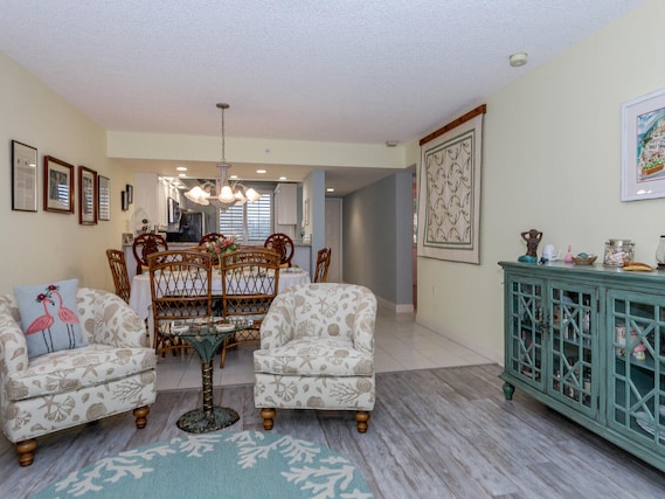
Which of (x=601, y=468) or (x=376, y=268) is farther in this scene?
(x=376, y=268)

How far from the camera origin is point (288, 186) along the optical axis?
852 centimetres

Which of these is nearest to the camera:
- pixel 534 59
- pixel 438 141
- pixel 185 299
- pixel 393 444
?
pixel 393 444

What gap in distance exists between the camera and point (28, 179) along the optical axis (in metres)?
3.40

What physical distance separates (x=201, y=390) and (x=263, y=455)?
3.70 ft

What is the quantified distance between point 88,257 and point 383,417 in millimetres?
3718

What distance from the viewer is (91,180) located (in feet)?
15.7

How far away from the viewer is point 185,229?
30.1ft

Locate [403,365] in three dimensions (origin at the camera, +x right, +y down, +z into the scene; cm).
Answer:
(64, 104, 378)

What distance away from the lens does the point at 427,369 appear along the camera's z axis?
11.9 ft

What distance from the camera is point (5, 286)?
309 centimetres

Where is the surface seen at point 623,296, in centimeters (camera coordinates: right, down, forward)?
(141, 23, 199)

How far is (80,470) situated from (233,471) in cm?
75

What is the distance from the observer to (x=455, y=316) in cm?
461

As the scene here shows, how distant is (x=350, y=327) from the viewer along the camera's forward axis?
298 cm

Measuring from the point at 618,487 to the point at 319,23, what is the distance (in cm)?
292

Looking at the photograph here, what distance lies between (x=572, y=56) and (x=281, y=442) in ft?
10.3

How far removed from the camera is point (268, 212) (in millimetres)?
9399

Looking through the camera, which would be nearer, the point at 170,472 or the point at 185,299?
the point at 170,472

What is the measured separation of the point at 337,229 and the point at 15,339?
8.15 m

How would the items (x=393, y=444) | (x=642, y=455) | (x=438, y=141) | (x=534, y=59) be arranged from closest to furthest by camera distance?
(x=642, y=455) → (x=393, y=444) → (x=534, y=59) → (x=438, y=141)

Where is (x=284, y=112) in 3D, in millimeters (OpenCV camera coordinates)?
(-494, -1421, 4410)

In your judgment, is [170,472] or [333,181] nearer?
[170,472]
